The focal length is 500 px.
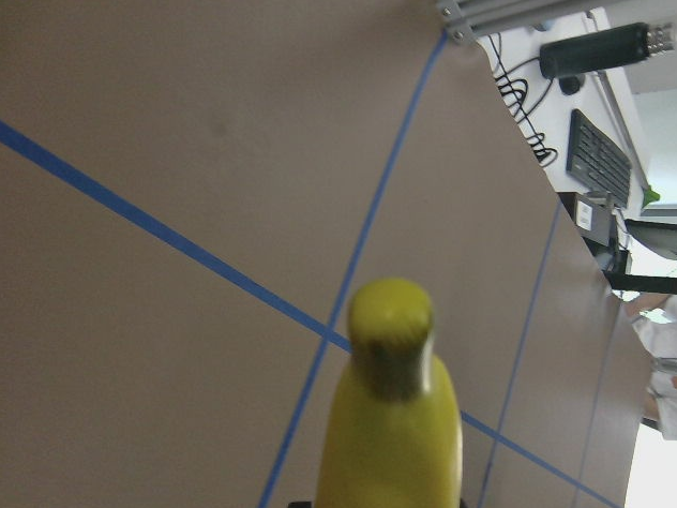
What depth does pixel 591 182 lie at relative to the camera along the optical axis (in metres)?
1.192

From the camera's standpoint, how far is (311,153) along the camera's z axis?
0.431m

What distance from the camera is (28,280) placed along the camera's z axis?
286 mm

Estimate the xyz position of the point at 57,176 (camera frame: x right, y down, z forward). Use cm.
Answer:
(-16.5, -4.6, 29.3)

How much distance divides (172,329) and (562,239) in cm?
70.2

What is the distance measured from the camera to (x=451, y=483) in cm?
11.9

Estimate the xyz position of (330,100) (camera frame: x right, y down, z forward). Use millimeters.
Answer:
(-7, -137, 444)

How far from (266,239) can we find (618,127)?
4.264 ft

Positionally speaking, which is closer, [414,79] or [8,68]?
[8,68]

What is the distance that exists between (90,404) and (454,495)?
10.63 inches

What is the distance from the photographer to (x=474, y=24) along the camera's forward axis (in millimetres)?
542

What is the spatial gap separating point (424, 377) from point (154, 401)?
0.286m

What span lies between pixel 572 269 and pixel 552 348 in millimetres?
150

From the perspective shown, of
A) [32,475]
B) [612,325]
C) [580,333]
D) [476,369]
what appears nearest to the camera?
[32,475]

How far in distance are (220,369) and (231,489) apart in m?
0.100

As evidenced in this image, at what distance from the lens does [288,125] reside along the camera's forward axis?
41.2 cm

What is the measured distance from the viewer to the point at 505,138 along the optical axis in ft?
2.214

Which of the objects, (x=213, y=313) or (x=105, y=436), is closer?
(x=105, y=436)

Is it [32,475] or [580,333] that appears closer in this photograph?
[32,475]

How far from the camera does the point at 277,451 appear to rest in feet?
1.396

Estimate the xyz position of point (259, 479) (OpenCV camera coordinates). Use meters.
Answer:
(-0.066, 0.188, 0.414)

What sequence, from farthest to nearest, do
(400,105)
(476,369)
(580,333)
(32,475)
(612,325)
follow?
1. (612,325)
2. (580,333)
3. (476,369)
4. (400,105)
5. (32,475)

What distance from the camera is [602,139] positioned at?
123.3 cm
